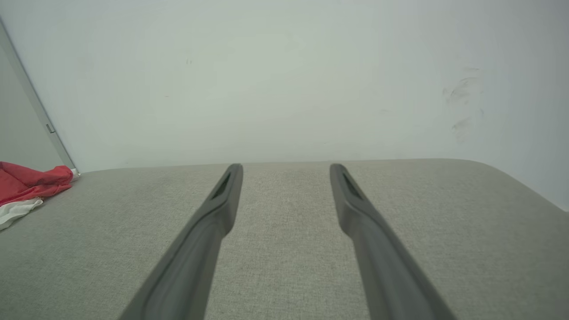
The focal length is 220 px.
[request] how far away is the spot at (371, 134) from the camera in this shot
(Unit: cm) A rough figure will do.
[reply] Close to 63 centimeters.
[request] how far away is the spot at (431, 218) from the camera in this shot
(Unit: cm) A rough figure will do.
[reply] Close to 30 centimeters.
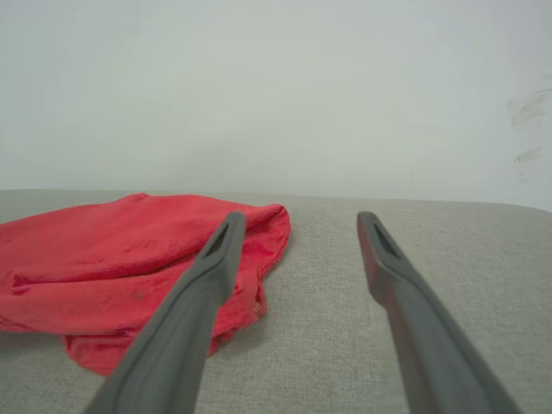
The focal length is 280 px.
[request] how far away is the spot at (284, 352) from the camera in this shot
(Unit: cm) A rough figure will do.
[reply] Close to 20 centimeters.
[request] how far away is the spot at (349, 376) from the camera in this shot
(Unit: cm) A rough figure will do.
[reply] Close to 18 centimeters.
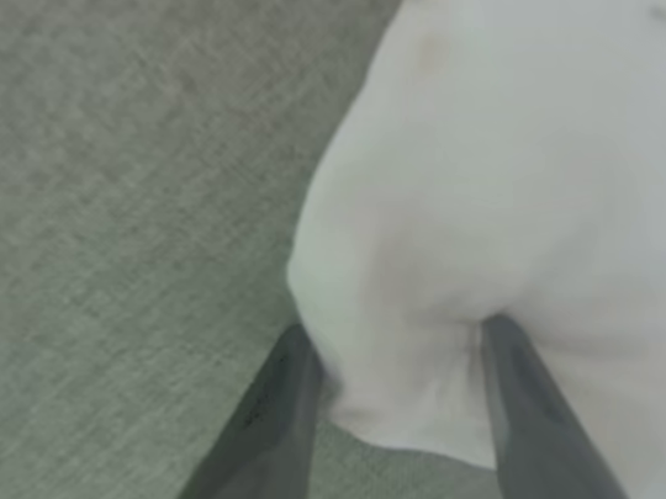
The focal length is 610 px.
[request] how far away is the spot at (424, 80) from the camera in this shot
(Unit: cm) A rough figure will do.
[reply] Close to 8 centimeters.
[request] how far away is the spot at (572, 274) from the camera in this shot
(Unit: cm) A rough figure will do.
[reply] Close to 9 centimeters.
